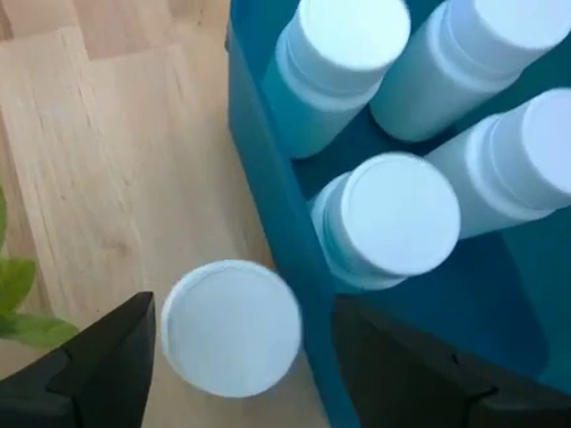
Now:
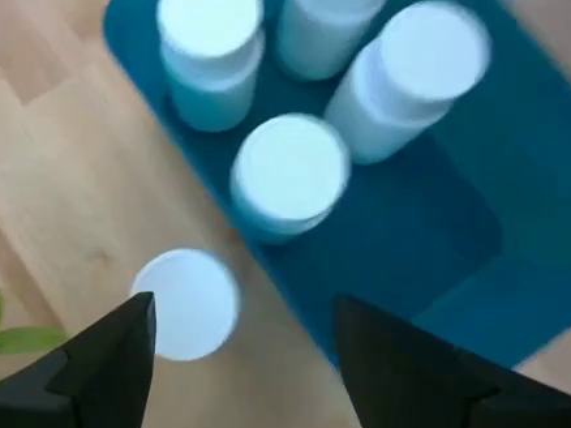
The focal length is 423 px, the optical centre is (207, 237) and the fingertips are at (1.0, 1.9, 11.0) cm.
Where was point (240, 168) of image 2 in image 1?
[341, 200]
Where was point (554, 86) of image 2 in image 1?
out of view
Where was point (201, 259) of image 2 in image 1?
[270, 278]
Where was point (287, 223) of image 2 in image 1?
[372, 273]
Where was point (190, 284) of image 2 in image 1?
[250, 306]
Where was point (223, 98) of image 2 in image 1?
[319, 119]
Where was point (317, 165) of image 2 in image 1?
[430, 221]
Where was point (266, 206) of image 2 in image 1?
[358, 249]
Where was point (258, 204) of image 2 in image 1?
[349, 244]
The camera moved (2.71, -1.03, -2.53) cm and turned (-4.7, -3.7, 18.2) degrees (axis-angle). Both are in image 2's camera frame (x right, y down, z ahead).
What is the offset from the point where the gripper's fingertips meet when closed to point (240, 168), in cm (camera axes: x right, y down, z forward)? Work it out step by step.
In image 1: (341, 200)
Lens distortion: small
Without the rotation = (341, 200) rotated by (4.7, 3.7, -18.2) degrees = (349, 118)
Parallax in x = 349 - 240 = 109 px
Pixels from centre = 349 - 207 = 142 px
Depth = (focal length · move right - pixels from centre · move ahead) / parallax = (423 · 2.71 - 142 · (-2.53)) / 109 = (1146.33 - (-359.26)) / 109 = 1505.59 / 109 = 13.8 cm
Right of the camera = (x - centre x) · depth / focal length = (240 - 207) · 13.8 / 423 = 1.1 cm
Down from the camera = (y - centre y) · depth / focal length = (168 - 237) · 13.8 / 423 = -2.3 cm
Offset = (right, down, depth) - fingertips = (1.1, -2.3, 13.8) - (1.0, 1.9, 11.0) = (0.1, -4.2, 2.8) cm
Would the fingertips close on that exact spot? no
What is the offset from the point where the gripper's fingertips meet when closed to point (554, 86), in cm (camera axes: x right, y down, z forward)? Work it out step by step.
In image 1: out of view, so can't triangulate
Estimated depth ≈ 14.9 cm
Right of the camera ≈ 12.4 cm
Down from the camera ≈ -5.4 cm
Offset = (right, down, depth) - fingertips = (12.4, -5.4, 14.9) - (1.0, 1.9, 11.0) = (11.4, -7.3, 3.9) cm
Would the fingertips close on that exact spot? no
